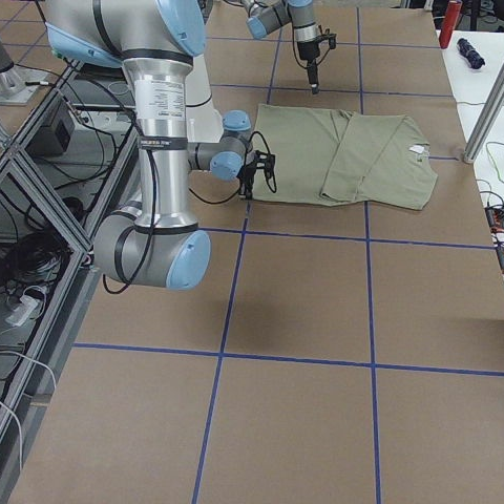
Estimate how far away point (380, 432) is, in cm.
91.3
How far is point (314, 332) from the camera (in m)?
1.058
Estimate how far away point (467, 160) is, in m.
1.416
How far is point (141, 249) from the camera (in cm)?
70.7
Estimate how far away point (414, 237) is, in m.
1.242
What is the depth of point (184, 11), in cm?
61.5
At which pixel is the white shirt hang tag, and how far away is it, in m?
(416, 148), 1.473 m
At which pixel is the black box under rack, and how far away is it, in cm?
(54, 137), 240.7 cm
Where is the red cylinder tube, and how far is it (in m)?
(452, 16), 1.978 m
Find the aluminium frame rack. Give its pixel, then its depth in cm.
(40, 138), 239.1 cm
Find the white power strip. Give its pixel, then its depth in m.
(27, 305), 1.845 m
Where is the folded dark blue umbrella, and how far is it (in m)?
(476, 61), 1.967 m
